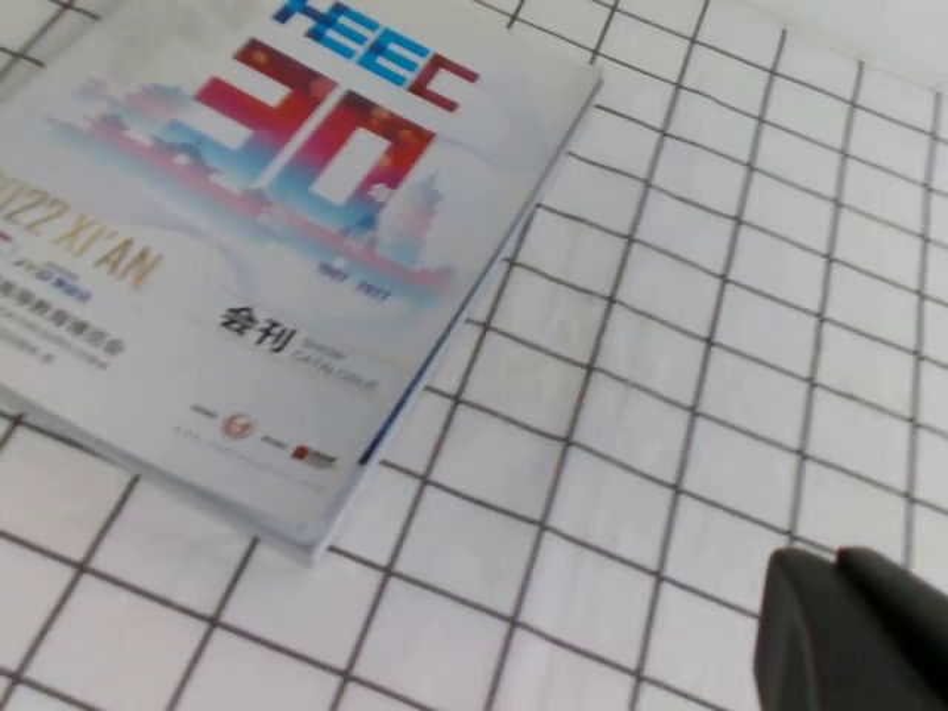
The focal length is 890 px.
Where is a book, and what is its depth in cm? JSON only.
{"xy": [264, 199], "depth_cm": 40.2}
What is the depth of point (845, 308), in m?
0.45
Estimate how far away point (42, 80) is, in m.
0.41
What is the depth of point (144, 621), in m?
0.31
